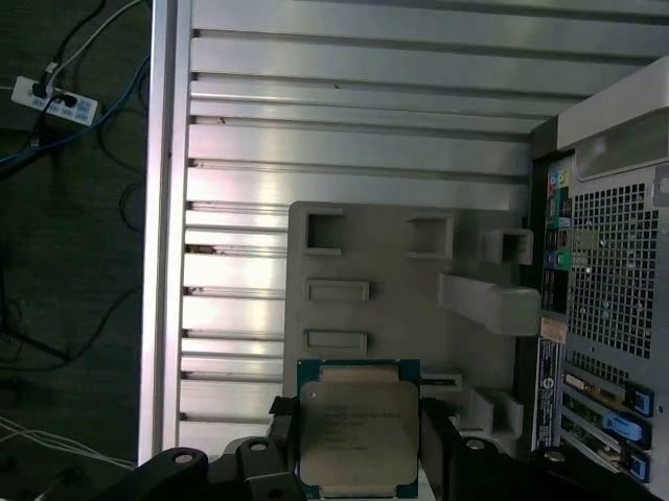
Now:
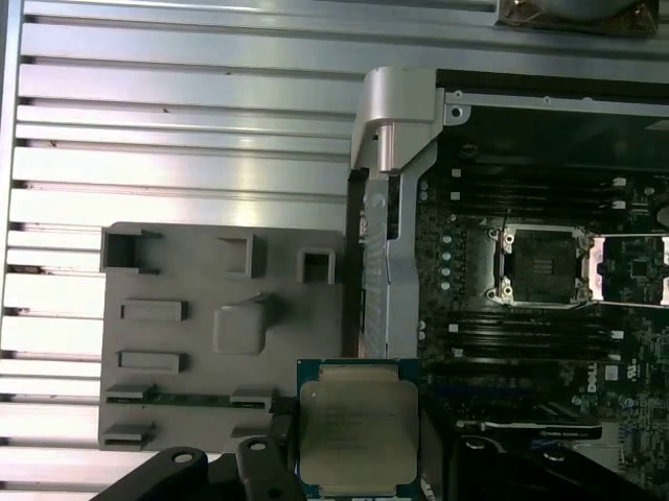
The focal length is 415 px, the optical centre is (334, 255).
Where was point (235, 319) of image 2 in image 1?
[517, 301]
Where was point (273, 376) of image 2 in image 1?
[457, 355]
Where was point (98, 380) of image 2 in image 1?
[278, 358]
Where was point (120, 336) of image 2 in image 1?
[303, 316]
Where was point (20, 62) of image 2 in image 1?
[192, 36]
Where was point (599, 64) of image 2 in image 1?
out of view
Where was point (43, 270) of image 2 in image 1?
[216, 250]
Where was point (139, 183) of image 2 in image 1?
[315, 161]
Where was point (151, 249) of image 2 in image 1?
[332, 230]
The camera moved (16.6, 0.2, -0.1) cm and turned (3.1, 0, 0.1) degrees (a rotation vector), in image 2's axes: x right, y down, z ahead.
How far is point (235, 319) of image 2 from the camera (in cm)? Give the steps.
In image 1: (517, 301)
Lens distortion: small
Corrected for the turn = (517, 301) rotated by (-3.1, 0, -0.1) degrees = (518, 324)
Disparity in x = 518 - 235 = 283 px
Pixels from centre = 518 - 334 = 184 px
Depth = (focal length × move right - pixels from centre × move ahead) / disparity = (415 × 16.6 - 184 × (-0.1)) / 283 = (6889 - (-18.4)) / 283 = 6907.4 / 283 = 24.4 cm
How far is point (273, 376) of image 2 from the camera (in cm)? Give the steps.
In image 1: (457, 355)
Lens distortion: small
Corrected for the turn = (457, 355) rotated by (-3.1, 0, -0.1) degrees = (459, 379)
Disparity in x = 459 - 273 = 186 px
Pixels from centre = 459 - 334 = 125 px
Depth = (focal length × move right - pixels from centre × move ahead) / disparity = (415 × 16.6 - 125 × (-0.1)) / 186 = (6889 - (-12.5)) / 186 = 6901.5 / 186 = 37.1 cm
